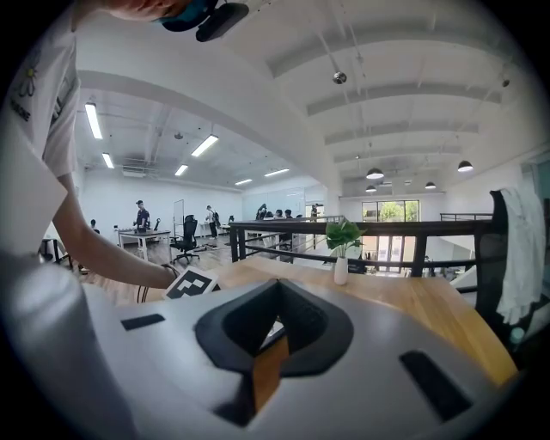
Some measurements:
Estimate the distance from the camera to the green plant near (x=342, y=258).
Answer: Around 0.50 meters.
Which one is closer up, the point at (x=383, y=244) or the point at (x=374, y=169)?
Answer: The point at (x=374, y=169).
Please verify whether the lens is less than 2 meters from the point at (x=238, y=140). (Y/N)
Answer: N
whether the point at (x=319, y=154) is farther from the viewer than the point at (x=211, y=268)
(Y/N)
Answer: Y
How far away from the viewer does the point at (x=174, y=115) sit?
Answer: Roughly 2.09 meters.
